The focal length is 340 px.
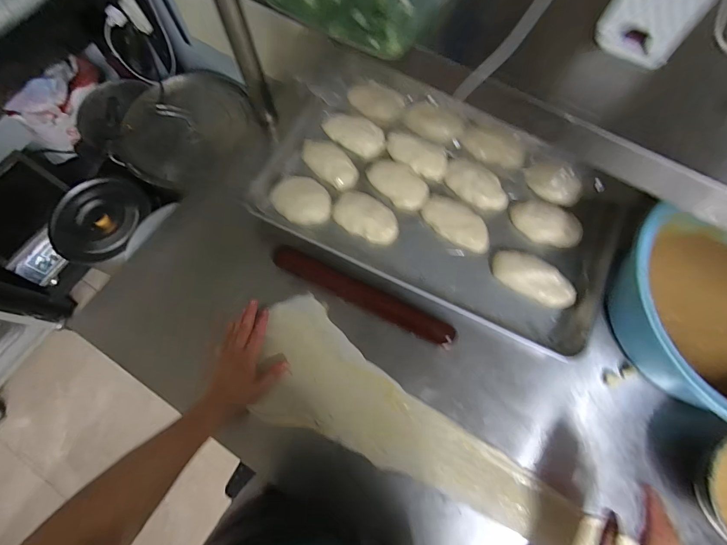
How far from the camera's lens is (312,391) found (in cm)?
53.1

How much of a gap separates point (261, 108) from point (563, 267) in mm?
634

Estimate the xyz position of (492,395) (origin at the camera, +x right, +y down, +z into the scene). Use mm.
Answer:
(203, 194, 535)

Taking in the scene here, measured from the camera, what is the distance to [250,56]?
1.907 feet

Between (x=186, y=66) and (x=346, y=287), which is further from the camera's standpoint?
(x=186, y=66)

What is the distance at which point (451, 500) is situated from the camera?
19.29 inches

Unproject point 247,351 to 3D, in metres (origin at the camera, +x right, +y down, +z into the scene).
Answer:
(-0.178, 0.122, 0.524)

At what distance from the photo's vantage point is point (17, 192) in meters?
1.303

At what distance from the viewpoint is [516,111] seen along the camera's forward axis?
37.5 centimetres

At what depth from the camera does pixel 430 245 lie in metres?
0.616

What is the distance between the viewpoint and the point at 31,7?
34.56 inches

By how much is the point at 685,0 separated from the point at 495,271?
372mm

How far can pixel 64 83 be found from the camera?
4.278 feet

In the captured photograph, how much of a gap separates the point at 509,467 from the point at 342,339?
31.3cm

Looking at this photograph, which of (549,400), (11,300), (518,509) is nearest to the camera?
(518,509)

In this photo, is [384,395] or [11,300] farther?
[11,300]

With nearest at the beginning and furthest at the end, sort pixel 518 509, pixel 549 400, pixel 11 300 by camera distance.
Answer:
pixel 518 509
pixel 549 400
pixel 11 300

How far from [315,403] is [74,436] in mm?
1390

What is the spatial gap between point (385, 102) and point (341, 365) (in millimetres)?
523

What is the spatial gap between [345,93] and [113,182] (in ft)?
3.166

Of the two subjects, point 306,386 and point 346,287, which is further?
point 346,287

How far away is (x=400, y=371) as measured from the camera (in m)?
0.550

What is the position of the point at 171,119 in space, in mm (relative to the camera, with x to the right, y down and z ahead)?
(-659, -526, 1182)
